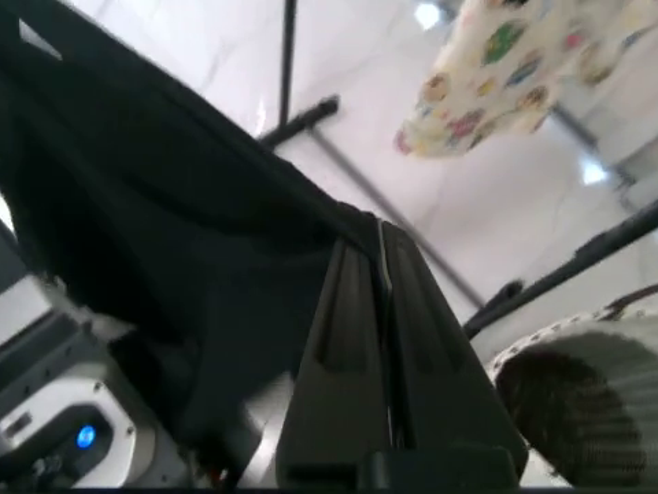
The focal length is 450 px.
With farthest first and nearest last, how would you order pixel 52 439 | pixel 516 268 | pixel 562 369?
pixel 516 268, pixel 562 369, pixel 52 439

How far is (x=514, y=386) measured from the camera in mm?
1004

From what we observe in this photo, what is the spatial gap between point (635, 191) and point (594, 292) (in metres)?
0.349

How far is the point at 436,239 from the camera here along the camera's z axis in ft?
3.878

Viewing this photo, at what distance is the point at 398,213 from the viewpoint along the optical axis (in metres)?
1.198

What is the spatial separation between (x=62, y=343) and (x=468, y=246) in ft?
3.172

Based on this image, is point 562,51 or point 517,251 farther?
point 517,251

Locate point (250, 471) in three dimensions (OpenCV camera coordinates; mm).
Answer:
(-120, 340, 672)

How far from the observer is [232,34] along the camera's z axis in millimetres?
1386

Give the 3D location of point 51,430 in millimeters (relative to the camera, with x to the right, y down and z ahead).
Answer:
(-292, 193, 465)

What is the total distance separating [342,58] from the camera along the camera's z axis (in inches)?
55.46

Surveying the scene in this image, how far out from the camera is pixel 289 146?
48.83 inches

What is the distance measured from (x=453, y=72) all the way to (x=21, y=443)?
0.604 meters

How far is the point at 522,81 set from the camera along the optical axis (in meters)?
0.543

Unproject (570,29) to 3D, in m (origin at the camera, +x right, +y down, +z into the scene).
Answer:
(0.274, -0.246, 0.496)

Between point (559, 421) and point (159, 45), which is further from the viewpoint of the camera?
point (159, 45)

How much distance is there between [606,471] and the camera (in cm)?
90.0

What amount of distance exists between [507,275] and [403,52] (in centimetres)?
80.0

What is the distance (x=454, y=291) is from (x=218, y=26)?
1.077m

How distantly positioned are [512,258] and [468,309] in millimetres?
205

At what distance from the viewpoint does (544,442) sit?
97.5cm

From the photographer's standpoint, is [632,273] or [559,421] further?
[632,273]

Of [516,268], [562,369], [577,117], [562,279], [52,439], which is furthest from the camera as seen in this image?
[577,117]
